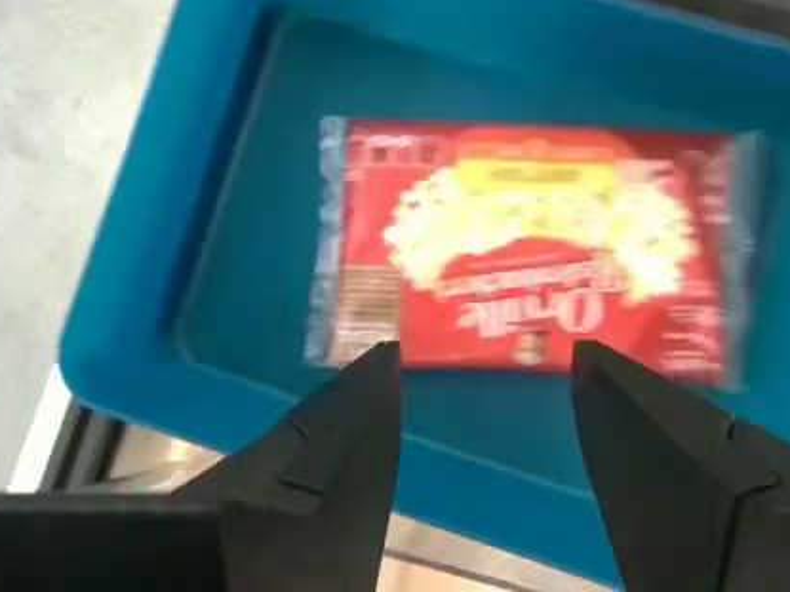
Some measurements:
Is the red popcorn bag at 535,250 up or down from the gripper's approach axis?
down

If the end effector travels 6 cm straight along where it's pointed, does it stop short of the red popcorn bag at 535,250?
yes

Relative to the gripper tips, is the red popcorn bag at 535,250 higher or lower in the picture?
higher

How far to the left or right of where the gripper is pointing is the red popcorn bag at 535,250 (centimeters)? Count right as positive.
2.8

